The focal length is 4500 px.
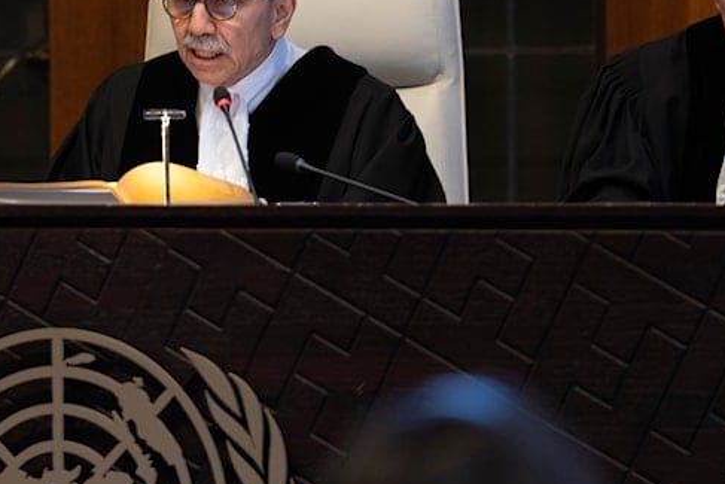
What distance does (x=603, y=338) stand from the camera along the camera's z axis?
468 centimetres

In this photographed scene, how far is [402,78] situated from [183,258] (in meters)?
3.81

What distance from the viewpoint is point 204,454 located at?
4.75 m

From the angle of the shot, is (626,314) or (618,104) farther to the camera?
(618,104)

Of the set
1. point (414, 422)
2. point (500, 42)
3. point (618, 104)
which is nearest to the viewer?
point (414, 422)

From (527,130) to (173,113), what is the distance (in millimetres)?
5200

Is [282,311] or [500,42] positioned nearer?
[282,311]

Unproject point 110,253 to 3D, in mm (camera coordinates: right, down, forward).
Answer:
(-273, 13, 4874)

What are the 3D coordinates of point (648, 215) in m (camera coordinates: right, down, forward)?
(0.30, -0.03, 4.68)

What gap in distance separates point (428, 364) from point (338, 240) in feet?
0.56

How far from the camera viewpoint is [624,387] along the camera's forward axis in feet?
15.3

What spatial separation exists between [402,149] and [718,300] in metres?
3.60

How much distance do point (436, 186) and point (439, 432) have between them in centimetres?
685

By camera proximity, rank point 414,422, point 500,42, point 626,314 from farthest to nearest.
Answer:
point 500,42 → point 626,314 → point 414,422

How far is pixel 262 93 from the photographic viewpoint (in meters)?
8.48

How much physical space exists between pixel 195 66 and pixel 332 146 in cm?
31

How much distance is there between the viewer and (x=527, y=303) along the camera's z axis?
4.72 meters

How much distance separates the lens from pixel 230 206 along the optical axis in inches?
192

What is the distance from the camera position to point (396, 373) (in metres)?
4.77

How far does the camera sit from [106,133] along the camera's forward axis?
873 cm

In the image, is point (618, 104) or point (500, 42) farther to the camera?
point (500, 42)

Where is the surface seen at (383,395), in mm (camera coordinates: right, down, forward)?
(22, 162, 4767)

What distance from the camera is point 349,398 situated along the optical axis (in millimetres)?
4777
